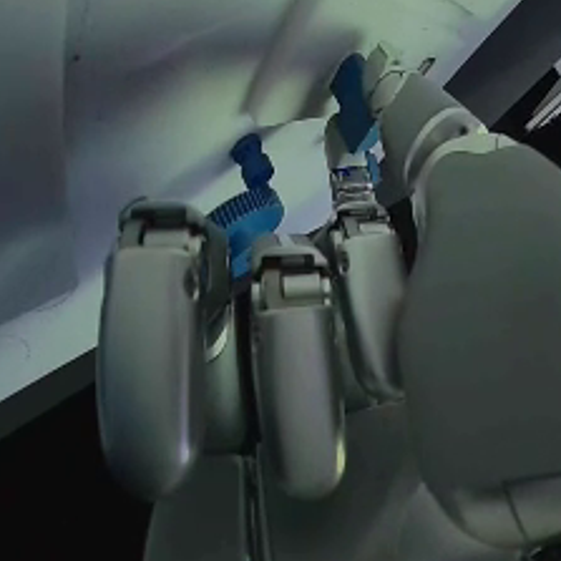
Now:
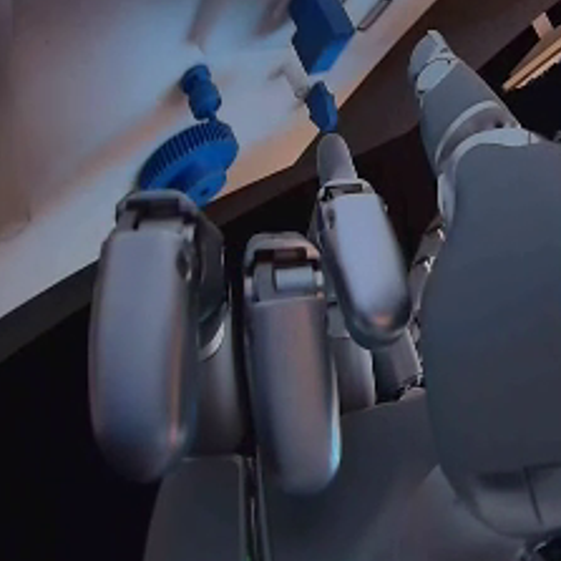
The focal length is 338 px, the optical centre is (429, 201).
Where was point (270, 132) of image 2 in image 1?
[314, 195]
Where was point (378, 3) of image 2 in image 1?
[422, 65]
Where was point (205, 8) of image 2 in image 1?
[259, 81]
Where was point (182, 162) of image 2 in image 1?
[230, 229]
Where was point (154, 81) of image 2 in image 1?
[207, 153]
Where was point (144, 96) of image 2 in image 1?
[196, 168]
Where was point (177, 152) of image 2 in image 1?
[225, 220]
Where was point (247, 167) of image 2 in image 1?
[291, 229]
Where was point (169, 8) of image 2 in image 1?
[224, 82]
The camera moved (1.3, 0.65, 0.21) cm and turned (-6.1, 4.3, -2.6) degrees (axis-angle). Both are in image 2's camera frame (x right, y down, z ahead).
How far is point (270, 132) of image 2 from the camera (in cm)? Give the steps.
In image 1: (314, 195)
Lens distortion: too large to triangulate
Estimated depth ~ 23.0 cm
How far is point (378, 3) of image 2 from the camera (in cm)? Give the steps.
In image 1: (422, 65)
Lens distortion: too large to triangulate
Estimated depth ~ 16.7 cm
